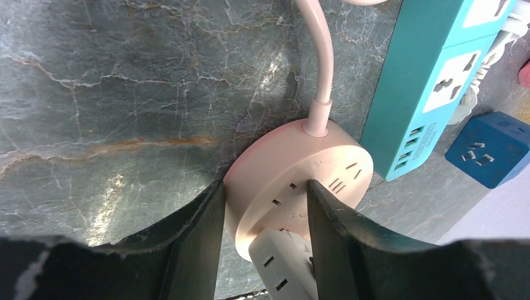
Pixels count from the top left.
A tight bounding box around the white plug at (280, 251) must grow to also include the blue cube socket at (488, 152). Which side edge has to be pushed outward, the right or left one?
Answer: right
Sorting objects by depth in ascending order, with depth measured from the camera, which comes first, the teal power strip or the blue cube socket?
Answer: the teal power strip
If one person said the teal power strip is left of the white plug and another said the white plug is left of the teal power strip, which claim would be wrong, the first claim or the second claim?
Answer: the first claim
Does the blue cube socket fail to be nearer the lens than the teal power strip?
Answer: yes
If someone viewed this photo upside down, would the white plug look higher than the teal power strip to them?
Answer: yes
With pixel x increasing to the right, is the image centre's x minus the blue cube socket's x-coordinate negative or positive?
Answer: negative
